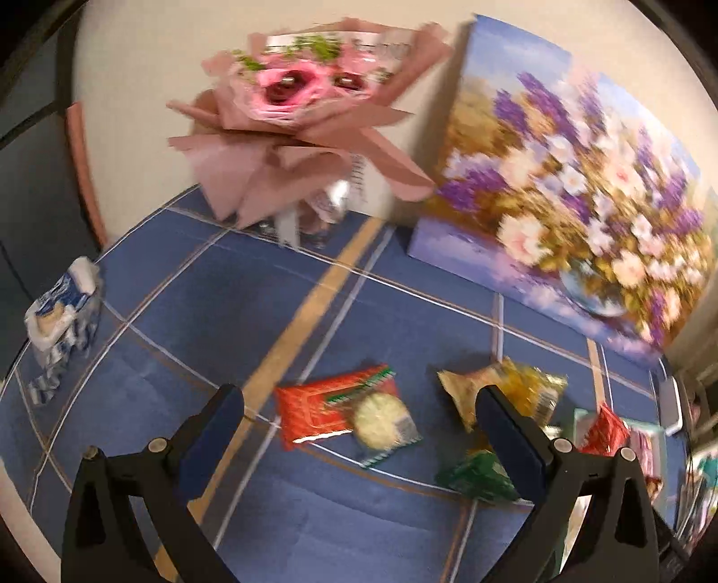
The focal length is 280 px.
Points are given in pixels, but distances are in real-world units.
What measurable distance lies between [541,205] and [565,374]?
239mm

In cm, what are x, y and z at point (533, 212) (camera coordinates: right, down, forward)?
(24.0, -13.0, 30.4)

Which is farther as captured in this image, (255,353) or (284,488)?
(255,353)

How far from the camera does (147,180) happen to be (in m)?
0.527

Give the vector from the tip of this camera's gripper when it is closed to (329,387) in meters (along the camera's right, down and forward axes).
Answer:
(-0.026, 0.039, 0.116)

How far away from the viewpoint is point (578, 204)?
26.8 centimetres

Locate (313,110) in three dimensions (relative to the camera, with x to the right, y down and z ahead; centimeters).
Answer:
(-3.7, -16.8, 18.8)

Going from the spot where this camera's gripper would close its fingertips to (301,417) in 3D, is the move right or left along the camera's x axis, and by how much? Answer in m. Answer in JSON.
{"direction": "left", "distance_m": 0.049}

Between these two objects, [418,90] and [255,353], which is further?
[418,90]

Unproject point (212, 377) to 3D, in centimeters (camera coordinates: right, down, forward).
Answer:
(-14.6, 7.0, 24.3)

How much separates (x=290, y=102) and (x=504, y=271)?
35.4 centimetres

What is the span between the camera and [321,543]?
0.529ft

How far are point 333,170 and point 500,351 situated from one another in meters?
0.286

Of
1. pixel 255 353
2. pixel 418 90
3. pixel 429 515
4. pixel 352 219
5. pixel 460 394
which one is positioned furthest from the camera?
pixel 352 219

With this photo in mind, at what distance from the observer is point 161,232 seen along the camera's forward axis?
382 millimetres

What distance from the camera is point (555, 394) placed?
0.201 metres

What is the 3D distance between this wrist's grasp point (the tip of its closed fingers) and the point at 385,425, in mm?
109

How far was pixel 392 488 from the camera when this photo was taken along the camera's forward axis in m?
0.201

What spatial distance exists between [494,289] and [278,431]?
355mm

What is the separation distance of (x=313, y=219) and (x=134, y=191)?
0.664m

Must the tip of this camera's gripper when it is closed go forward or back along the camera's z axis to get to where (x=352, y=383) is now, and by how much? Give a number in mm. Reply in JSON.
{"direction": "forward", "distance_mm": 123}

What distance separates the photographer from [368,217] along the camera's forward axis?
1.546ft

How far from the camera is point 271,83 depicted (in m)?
0.188

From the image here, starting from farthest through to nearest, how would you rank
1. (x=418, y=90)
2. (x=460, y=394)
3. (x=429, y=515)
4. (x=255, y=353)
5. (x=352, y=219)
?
(x=352, y=219) > (x=418, y=90) > (x=255, y=353) > (x=460, y=394) > (x=429, y=515)

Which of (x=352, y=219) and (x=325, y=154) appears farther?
(x=352, y=219)

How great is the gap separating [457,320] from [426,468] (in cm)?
19.2

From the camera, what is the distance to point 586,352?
334 mm
